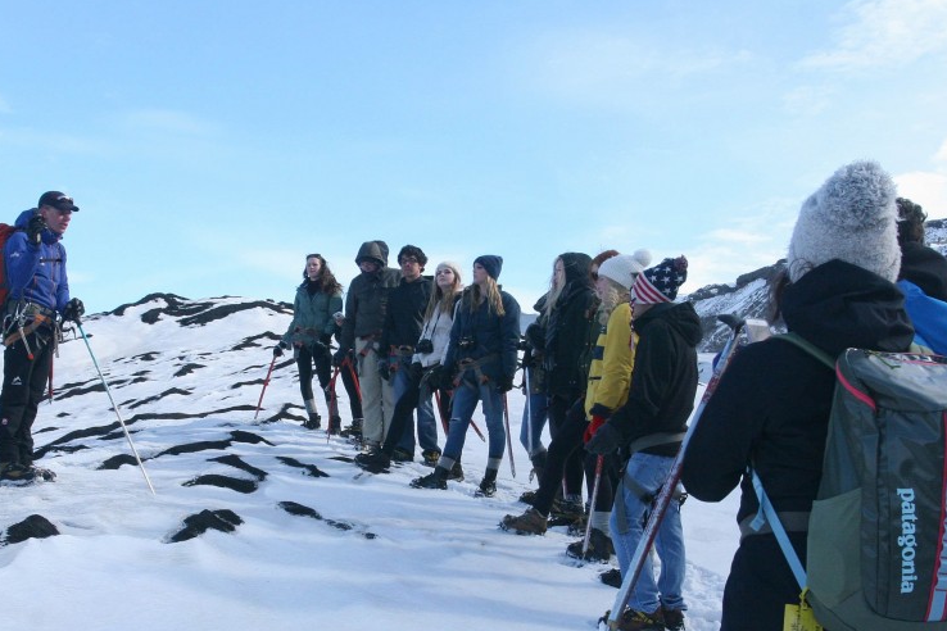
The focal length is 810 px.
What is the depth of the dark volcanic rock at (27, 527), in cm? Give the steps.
Edges: (2, 539), (58, 529)
True span ≈ 35.3 cm
Apparent span = sqrt((58 - 2)^2 + (539 - 529)^2) = 57 px
Depth = focal length * true span / apparent span = 810 * 35.3 / 57 = 501.6 cm
